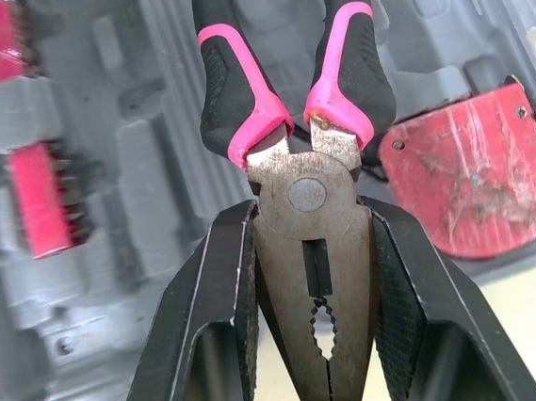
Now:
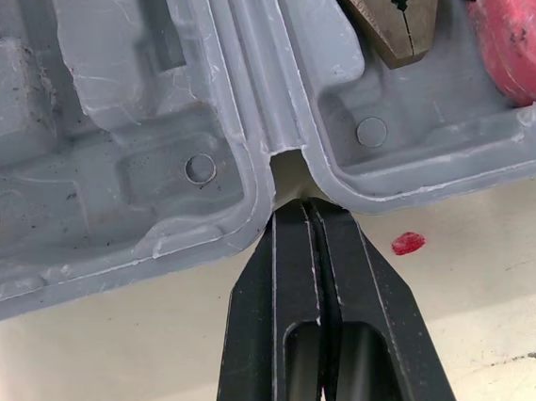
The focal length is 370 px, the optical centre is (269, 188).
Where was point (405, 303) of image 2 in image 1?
on the gripper
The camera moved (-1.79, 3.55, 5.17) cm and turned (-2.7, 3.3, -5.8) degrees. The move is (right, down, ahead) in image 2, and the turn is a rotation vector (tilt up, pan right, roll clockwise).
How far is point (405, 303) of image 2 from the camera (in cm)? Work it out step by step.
Match in image 1: it moves with the camera, so can't triangulate
Estimated depth ≈ 6.1 cm
